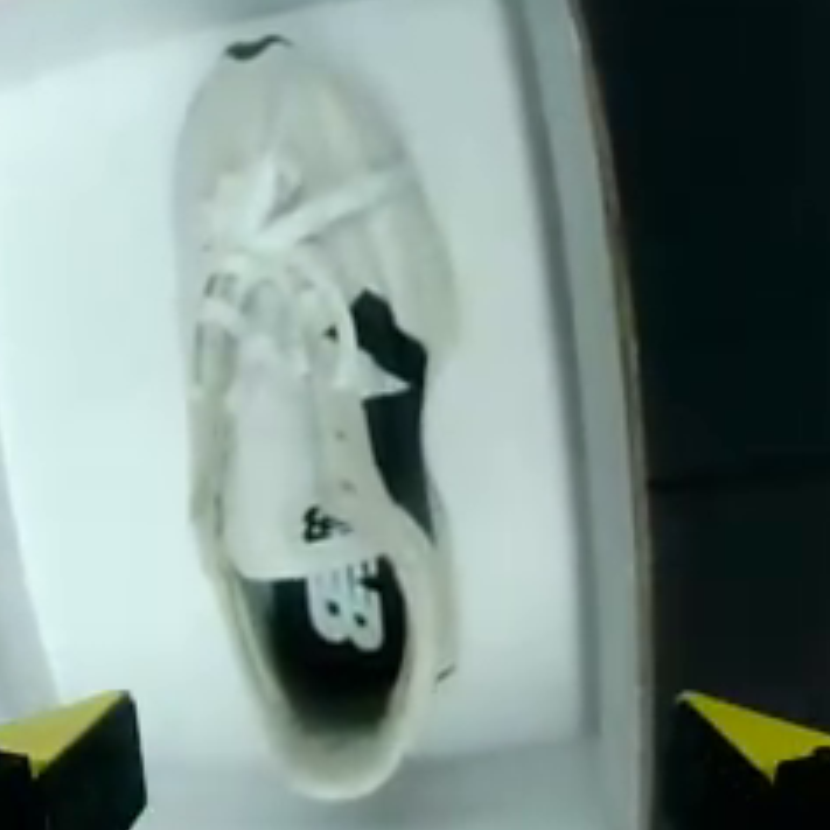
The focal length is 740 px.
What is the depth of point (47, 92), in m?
0.316
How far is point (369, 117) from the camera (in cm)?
27.8
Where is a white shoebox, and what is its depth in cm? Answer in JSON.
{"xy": [15, 320], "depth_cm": 33.1}
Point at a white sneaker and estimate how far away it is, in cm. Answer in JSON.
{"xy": [320, 302], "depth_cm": 24.2}
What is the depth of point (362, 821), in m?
0.297
